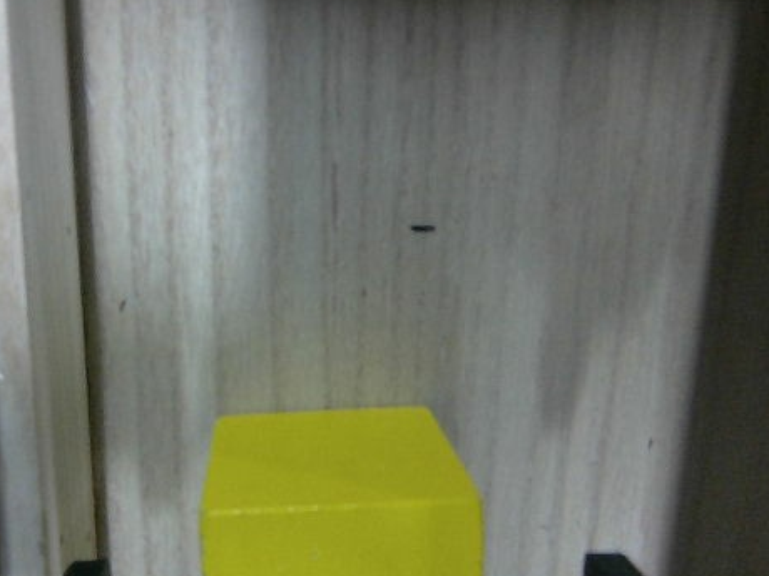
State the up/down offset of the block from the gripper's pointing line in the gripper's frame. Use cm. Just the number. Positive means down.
-1.6
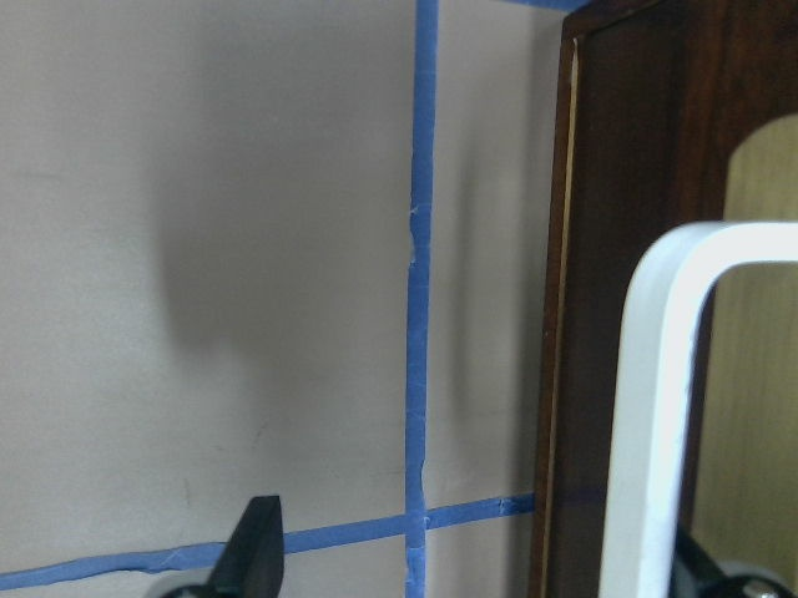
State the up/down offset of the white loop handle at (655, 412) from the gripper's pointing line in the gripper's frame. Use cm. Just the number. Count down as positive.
-3.3
